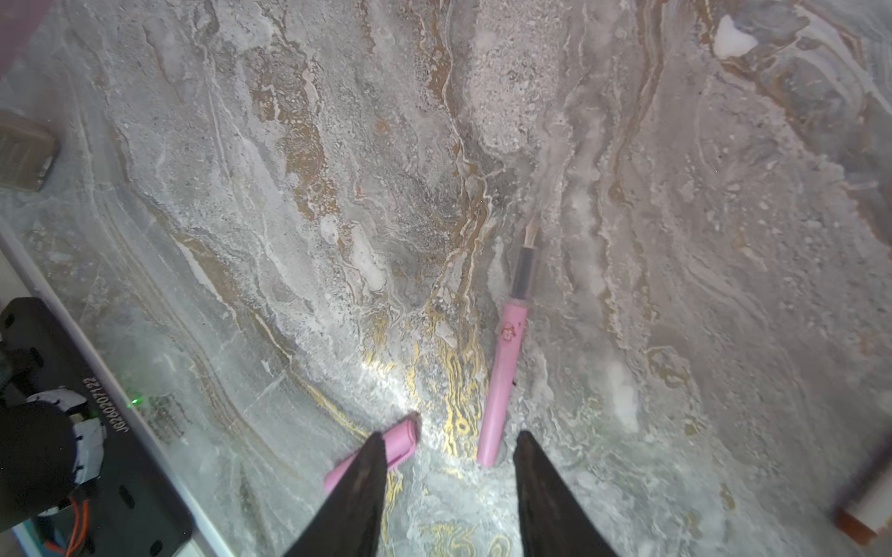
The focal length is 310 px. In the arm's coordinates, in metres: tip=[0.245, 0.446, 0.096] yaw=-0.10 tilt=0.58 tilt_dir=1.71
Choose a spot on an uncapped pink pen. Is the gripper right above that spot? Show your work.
Uncapped pink pen: at (503, 377)
Spot straight below the gripper: (469, 386)
Error right in the picture ≈ 0.018 m
Error up in the picture ≈ 0.007 m
Picture right, in the arm's axes = (cos(yaw), sin(yaw)) = (cos(-0.10), sin(-0.10)) = (0.995, -0.100)
Picture up, in the arm's axes = (-sin(yaw), cos(yaw)) = (0.100, 0.995)
Move = error right * picture right + error up * picture up = 0.018 * (0.995, -0.100) + 0.007 * (0.100, 0.995) = (0.019, 0.005) m
Target = tip + move = (0.245, 0.446) + (0.019, 0.005) = (0.264, 0.451) m
Length of the move = sqrt(0.019^2 + 0.005^2) = 0.01965 m
Lined up (within 0.02 m)? 0.01965 < 0.02, so yes
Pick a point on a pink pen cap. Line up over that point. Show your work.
Pink pen cap: at (398, 444)
Spot straight below the gripper: (469, 386)
Error right in the picture ≈ -0.037 m
Error up in the picture ≈ -0.028 m
Picture right, in the arm's axes = (cos(yaw), sin(yaw)) = (cos(-0.10), sin(-0.10)) = (0.995, -0.100)
Picture up, in the arm's axes = (-sin(yaw), cos(yaw)) = (0.100, 0.995)
Move = error right * picture right + error up * picture up = -0.037 * (0.995, -0.100) + (-0.028) * (0.100, 0.995) = (-0.040, -0.024) m
Target = tip + move = (0.245, 0.446) + (-0.040, -0.024) = (0.205, 0.422) m
Length of the move = sqrt((-0.040)^2 + (-0.024)^2) = 0.047 m
Lined up before the move (within 0.02 m)? 0.047 >= 0.02, so no
